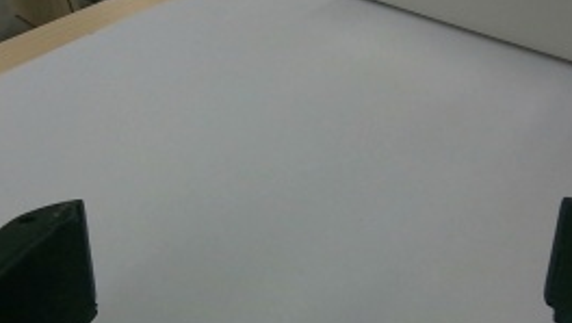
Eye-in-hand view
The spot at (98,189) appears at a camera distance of 25.9 cm.
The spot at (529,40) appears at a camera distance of 34.4 cm.
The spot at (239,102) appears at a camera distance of 31.9 cm.
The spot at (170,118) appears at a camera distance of 30.8 cm.
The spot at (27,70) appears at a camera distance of 35.5 cm.
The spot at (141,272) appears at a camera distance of 21.8 cm.
